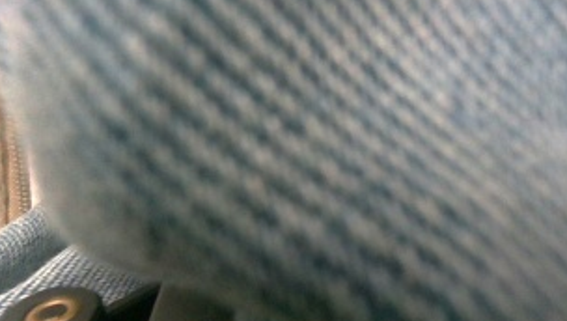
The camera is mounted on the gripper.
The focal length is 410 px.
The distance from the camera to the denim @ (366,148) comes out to 0.058 metres.
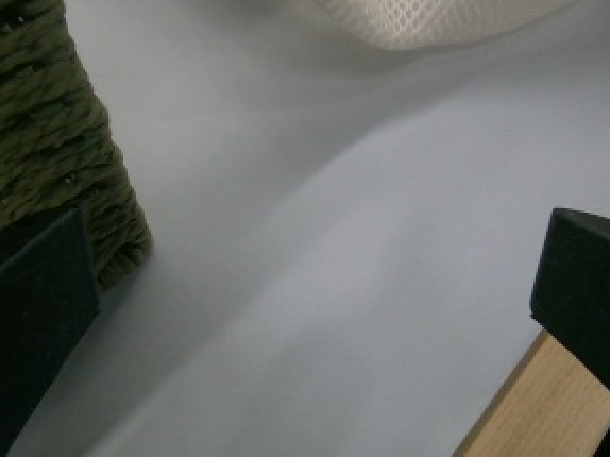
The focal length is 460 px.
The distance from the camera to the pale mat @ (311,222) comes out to 0.157 metres.
